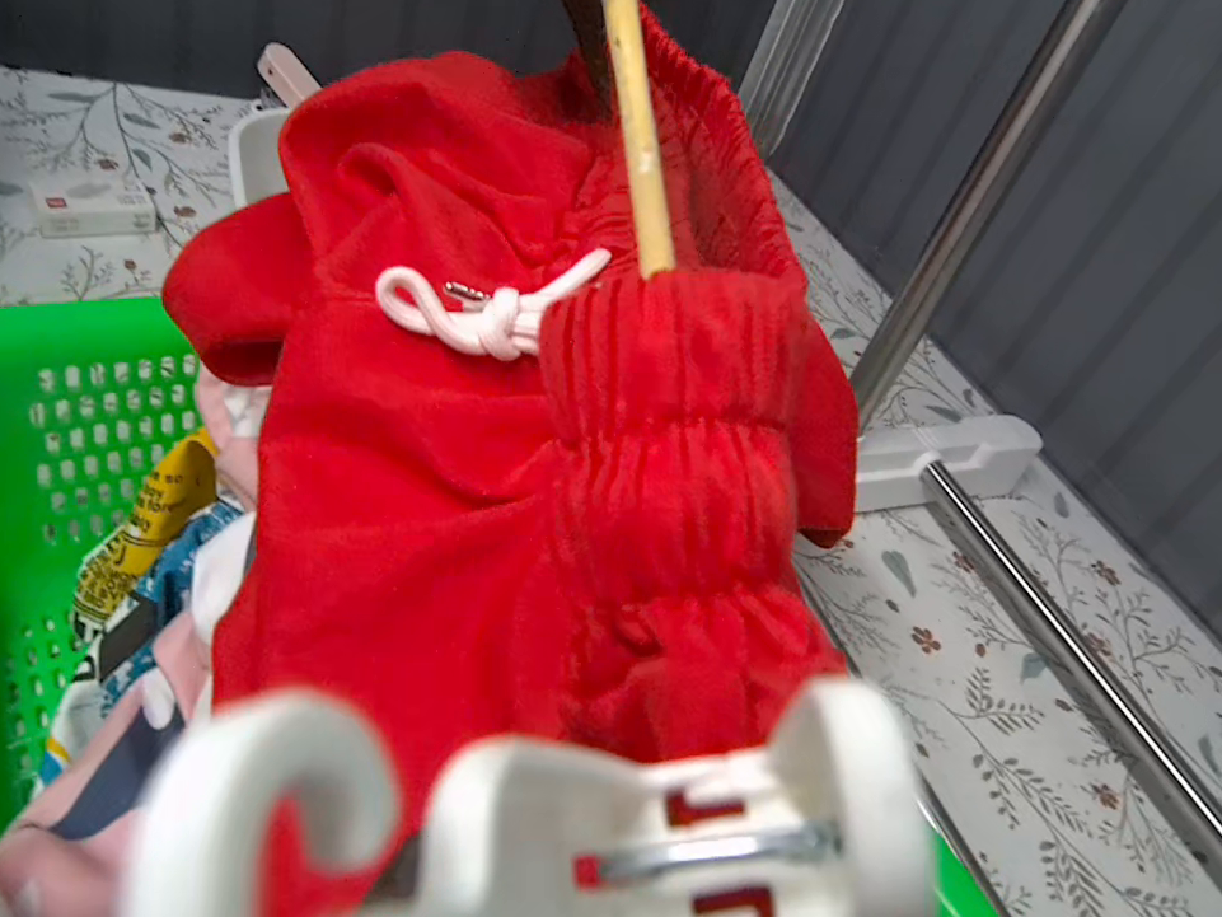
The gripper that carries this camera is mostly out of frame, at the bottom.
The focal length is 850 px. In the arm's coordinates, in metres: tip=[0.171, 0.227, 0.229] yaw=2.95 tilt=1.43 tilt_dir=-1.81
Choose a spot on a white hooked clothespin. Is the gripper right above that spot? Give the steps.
White hooked clothespin: pixel (513, 871)
Where the gripper would land: (645, 877)
Gap right in the image ≈ -0.020 m
Gap up in the image ≈ -0.016 m
Image right, in the arm's axes = (cos(yaw), sin(yaw)) = (cos(2.95), sin(2.95)) = (-0.982, 0.190)
Image up, in the arm's axes = (-sin(yaw), cos(yaw)) = (-0.190, -0.982)
Move = gap right * image right + gap up * image up = -0.020 * (-0.982, 0.190) + (-0.016) * (-0.190, -0.982) = (0.023, 0.012) m
Goal = tip + move = (0.171, 0.227) + (0.023, 0.012) = (0.194, 0.239) m
Distance to move = sqrt(0.023^2 + 0.012^2) = 0.026 m
Lined up (within 0.02 m)? 0.026 >= 0.02, so no
